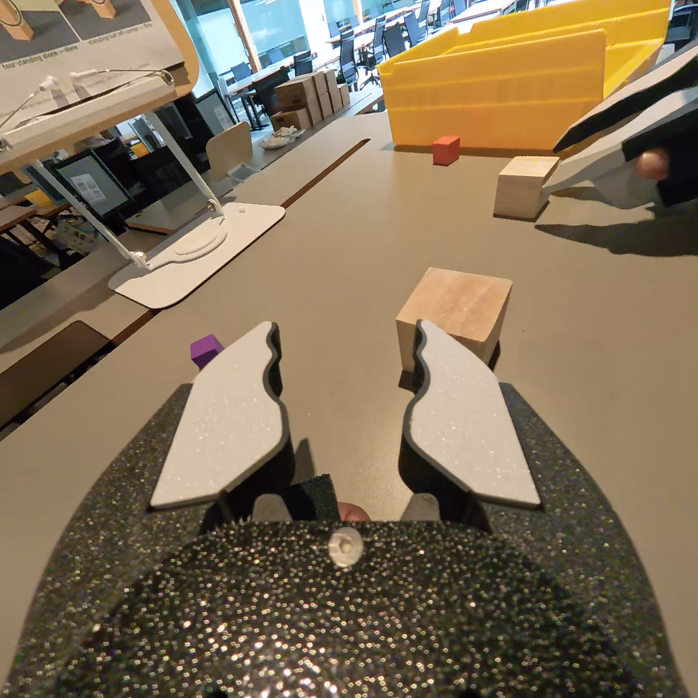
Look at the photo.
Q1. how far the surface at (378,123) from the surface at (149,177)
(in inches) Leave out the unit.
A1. 88.0

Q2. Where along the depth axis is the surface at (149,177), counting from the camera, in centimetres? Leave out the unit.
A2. 208.4

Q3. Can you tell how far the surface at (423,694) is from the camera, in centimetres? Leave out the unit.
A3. 3.6

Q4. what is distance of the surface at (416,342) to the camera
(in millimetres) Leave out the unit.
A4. 121

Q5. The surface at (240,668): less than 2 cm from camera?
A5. nope

